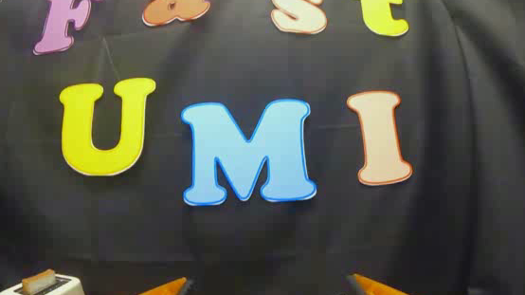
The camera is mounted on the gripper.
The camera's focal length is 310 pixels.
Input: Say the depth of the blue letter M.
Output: 30.5 inches
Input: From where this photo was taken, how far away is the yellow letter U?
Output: 28.9 inches
